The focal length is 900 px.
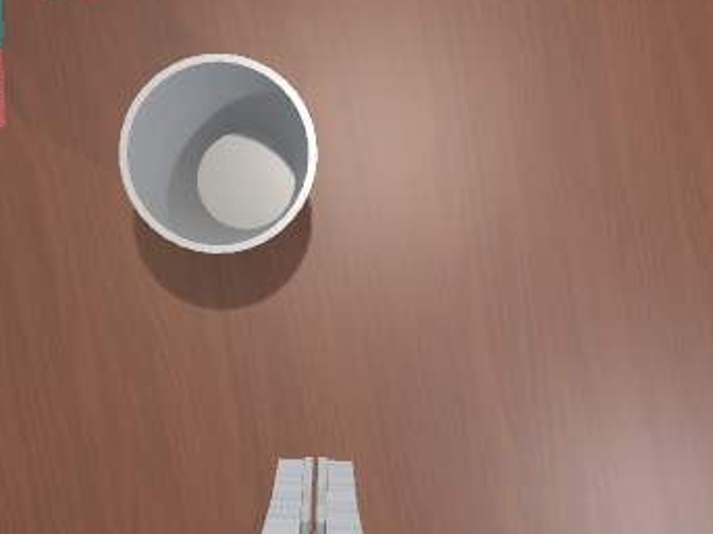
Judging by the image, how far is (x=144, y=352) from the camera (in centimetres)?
43.8

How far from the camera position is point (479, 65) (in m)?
0.441

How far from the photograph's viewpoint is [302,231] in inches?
17.31

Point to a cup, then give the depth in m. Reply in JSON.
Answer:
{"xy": [217, 152], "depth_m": 0.436}

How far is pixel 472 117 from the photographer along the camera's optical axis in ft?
1.446

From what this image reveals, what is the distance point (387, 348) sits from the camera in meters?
0.439

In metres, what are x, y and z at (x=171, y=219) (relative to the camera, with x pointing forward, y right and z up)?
(0.367, -0.076, 0.019)

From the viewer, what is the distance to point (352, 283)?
439 millimetres

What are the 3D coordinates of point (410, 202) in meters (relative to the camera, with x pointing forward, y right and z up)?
(0.440, 0.026, 0.031)

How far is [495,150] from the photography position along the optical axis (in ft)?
1.445

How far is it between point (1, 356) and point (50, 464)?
59 mm

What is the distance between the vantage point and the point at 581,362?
17.28 inches
